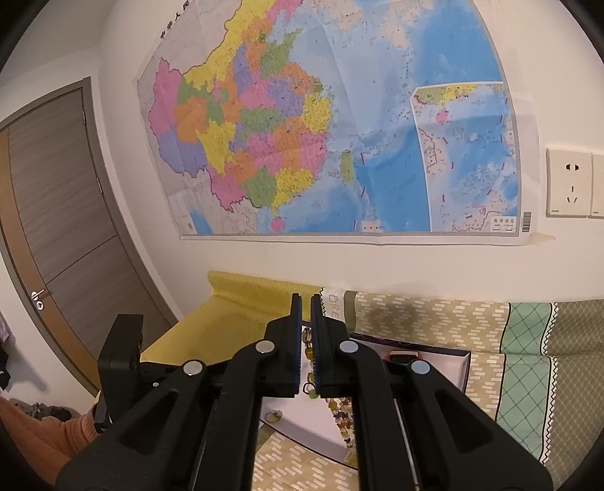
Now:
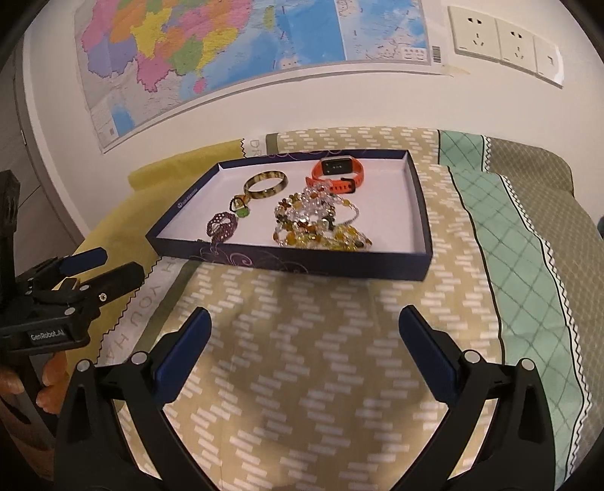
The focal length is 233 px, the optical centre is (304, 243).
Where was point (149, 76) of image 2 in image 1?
[223, 194]
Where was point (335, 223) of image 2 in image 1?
hidden
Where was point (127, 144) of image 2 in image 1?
[206, 244]
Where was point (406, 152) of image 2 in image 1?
[468, 352]
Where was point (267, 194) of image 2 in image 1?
hidden
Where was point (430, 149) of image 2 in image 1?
[497, 326]
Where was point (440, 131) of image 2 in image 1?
[511, 308]
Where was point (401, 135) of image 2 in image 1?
[472, 314]
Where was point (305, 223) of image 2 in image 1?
hidden
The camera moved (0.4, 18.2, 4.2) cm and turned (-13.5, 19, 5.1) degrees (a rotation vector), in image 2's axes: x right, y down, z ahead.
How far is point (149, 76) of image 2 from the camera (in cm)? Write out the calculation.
Same point in image 1: (223, 194)
Lens distortion: too large to triangulate
Depth by eye ≈ 32.9 cm
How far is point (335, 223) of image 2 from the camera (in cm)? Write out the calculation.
Same point in image 1: hidden, so can't triangulate
Depth by eye ≈ 23.0 cm
